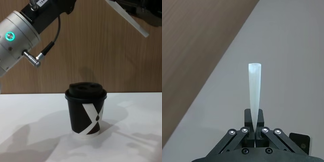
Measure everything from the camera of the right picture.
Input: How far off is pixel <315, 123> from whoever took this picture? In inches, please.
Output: I'd estimate 26.0 in.
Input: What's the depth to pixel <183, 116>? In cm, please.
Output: Close to 77.8 cm.
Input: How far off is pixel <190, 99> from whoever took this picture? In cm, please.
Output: About 76.0 cm from the camera.
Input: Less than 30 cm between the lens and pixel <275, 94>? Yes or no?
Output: no
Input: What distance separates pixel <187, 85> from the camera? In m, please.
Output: Depth: 0.663 m.
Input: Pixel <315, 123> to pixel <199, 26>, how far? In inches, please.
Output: My estimate is 21.4 in.
